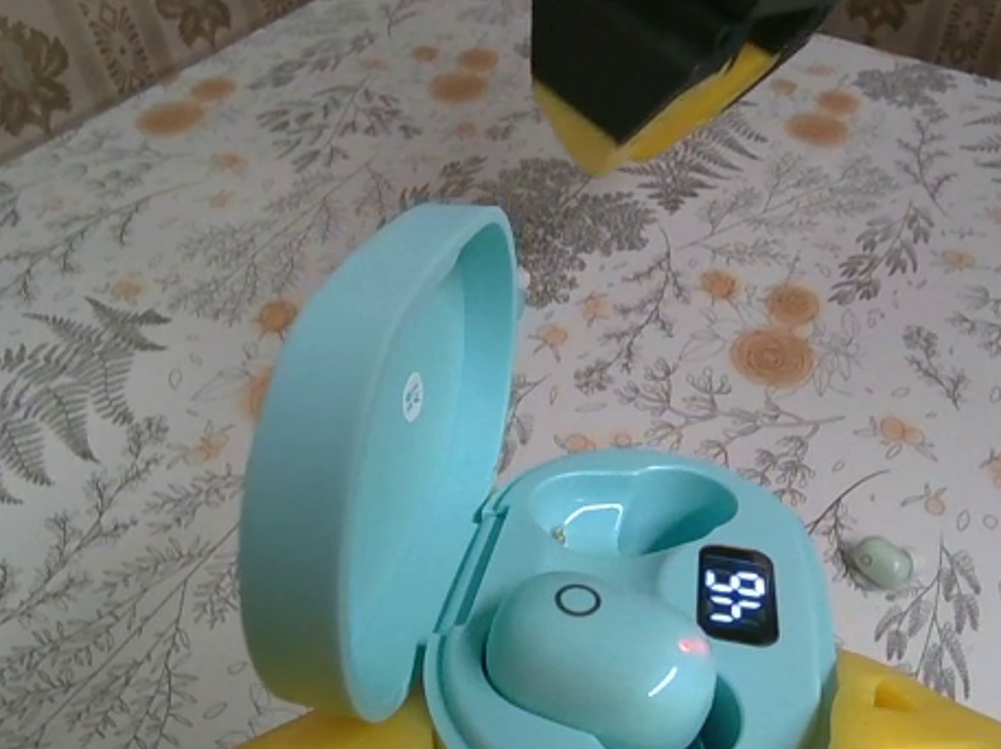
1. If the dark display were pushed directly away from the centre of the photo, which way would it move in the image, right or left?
Right.
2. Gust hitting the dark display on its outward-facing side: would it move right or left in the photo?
Left.
